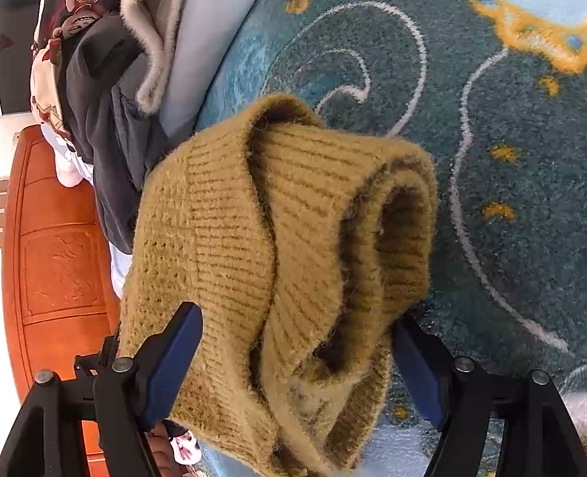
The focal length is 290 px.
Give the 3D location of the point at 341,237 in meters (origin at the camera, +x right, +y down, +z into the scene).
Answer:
(0.013, 0.000, 0.080)

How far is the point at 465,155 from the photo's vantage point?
0.245ft

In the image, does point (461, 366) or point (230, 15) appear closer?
point (461, 366)

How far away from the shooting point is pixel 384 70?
9.2 centimetres

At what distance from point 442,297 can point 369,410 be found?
58mm

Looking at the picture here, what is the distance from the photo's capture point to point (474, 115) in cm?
6.9

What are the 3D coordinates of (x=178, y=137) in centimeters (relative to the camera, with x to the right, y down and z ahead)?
(-10.8, -9.5, 24.8)

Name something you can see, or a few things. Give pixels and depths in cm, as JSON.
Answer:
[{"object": "teal flowered blanket", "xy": [528, 140], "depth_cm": 5.7}, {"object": "orange wooden door", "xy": [53, 263], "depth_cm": 85.3}]

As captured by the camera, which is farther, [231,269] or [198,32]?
[198,32]

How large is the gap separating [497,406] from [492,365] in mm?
19

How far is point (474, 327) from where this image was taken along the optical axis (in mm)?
78

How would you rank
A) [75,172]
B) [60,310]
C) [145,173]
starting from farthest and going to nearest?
[75,172] > [60,310] > [145,173]

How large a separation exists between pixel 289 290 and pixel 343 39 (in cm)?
10.7

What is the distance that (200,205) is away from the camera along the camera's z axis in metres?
0.12

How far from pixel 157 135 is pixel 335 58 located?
17.7cm

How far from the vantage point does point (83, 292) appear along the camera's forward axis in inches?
34.73

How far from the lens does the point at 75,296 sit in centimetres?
85.6

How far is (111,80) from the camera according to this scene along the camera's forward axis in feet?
0.56
